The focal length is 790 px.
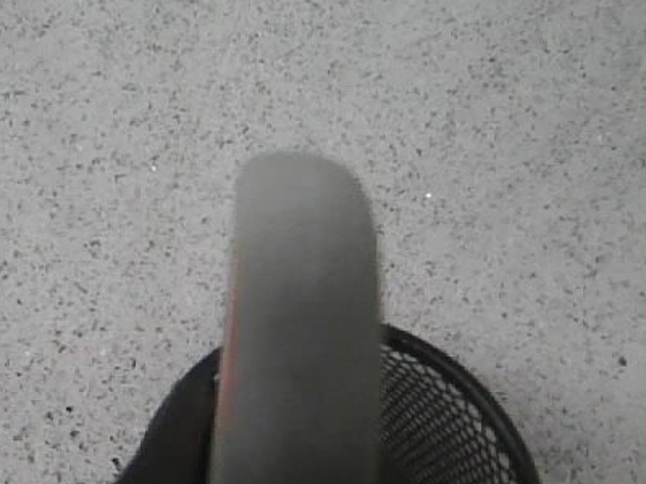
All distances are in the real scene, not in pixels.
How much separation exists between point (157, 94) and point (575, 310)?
184 millimetres

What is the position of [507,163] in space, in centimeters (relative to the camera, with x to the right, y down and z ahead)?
(7.5, -3.2, 33.2)

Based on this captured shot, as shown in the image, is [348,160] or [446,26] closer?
[348,160]

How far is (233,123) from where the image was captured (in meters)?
0.320

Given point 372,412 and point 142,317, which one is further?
point 142,317

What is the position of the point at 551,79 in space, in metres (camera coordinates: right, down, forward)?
(0.099, -0.071, 0.355)

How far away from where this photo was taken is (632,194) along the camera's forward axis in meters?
0.334

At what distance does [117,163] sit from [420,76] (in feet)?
0.445

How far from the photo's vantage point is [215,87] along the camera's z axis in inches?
12.85

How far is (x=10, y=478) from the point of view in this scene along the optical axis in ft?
0.815

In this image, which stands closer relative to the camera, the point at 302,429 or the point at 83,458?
the point at 302,429

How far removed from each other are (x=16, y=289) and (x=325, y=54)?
0.534ft

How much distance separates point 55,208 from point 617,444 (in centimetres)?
21.8

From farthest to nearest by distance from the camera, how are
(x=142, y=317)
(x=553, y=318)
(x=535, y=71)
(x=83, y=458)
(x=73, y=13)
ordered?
(x=535, y=71)
(x=73, y=13)
(x=553, y=318)
(x=142, y=317)
(x=83, y=458)

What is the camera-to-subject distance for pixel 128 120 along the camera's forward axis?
1.028 ft

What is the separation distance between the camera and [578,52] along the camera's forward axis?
1.195ft

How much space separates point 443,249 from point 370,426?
0.238 metres

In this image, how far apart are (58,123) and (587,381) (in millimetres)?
222

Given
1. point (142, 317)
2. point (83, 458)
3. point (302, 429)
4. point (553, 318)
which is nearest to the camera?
point (302, 429)

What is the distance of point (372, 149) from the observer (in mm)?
325

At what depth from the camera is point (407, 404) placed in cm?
20.0

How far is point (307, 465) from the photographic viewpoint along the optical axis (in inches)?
2.92

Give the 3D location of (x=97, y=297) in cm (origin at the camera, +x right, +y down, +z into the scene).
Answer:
(-8.1, 2.0, 27.9)
